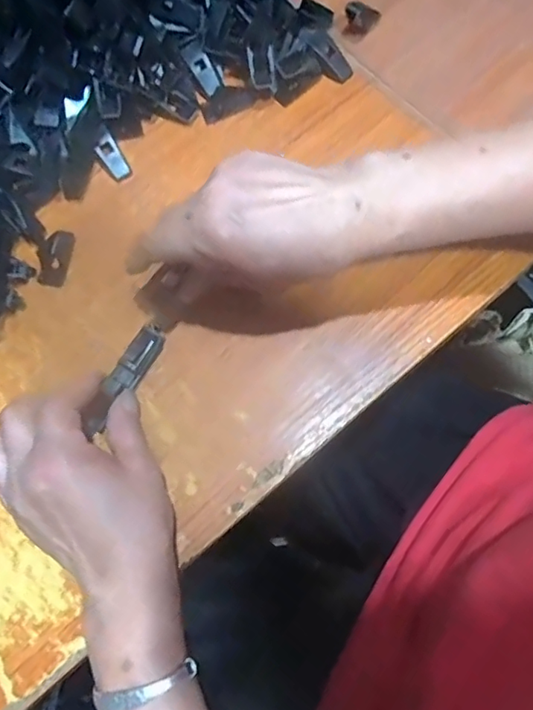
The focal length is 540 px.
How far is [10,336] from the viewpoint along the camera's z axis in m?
0.381

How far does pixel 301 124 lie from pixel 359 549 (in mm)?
359

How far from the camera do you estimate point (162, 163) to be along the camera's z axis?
41.3cm

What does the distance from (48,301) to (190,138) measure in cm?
16.6

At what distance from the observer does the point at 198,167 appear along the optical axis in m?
0.410

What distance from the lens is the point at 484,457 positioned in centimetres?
42.8

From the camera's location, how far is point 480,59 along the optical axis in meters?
0.426

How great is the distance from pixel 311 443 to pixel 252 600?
0.182m

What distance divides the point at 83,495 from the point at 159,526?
4.5 cm

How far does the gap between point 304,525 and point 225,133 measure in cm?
33.9

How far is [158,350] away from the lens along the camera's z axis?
0.367 meters

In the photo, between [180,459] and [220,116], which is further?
[220,116]

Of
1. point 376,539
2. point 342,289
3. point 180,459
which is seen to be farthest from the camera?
point 376,539

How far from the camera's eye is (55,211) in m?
0.405

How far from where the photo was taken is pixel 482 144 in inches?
10.90

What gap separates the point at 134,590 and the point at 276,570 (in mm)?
216

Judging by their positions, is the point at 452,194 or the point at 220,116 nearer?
the point at 452,194

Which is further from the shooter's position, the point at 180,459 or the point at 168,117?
the point at 168,117

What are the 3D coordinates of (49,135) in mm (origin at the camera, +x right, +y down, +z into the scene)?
(-165, -166, 409)

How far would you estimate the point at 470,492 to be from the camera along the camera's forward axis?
0.411m

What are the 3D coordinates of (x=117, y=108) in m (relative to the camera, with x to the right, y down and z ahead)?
(-0.113, -0.187, 0.410)

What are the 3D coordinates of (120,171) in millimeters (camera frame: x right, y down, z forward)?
(-112, -140, 411)

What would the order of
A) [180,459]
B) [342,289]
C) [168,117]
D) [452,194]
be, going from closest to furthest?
[452,194]
[180,459]
[342,289]
[168,117]
